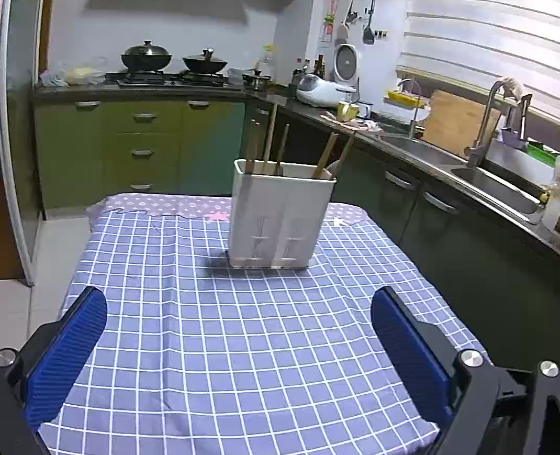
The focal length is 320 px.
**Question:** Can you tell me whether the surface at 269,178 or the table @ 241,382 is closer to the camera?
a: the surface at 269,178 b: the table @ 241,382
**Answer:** b: the table @ 241,382

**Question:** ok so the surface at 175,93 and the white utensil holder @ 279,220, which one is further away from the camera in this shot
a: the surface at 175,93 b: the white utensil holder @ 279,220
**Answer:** a: the surface at 175,93

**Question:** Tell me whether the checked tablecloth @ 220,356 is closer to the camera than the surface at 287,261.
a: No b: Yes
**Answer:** b: Yes

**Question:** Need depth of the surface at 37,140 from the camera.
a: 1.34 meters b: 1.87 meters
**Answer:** a: 1.34 meters

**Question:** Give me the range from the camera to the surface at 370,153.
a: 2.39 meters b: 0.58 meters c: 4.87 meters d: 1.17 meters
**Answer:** d: 1.17 meters

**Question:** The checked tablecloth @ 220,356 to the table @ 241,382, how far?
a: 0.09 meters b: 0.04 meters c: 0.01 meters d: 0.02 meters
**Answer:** b: 0.04 meters

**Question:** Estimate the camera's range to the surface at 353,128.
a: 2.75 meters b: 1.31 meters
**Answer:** b: 1.31 meters

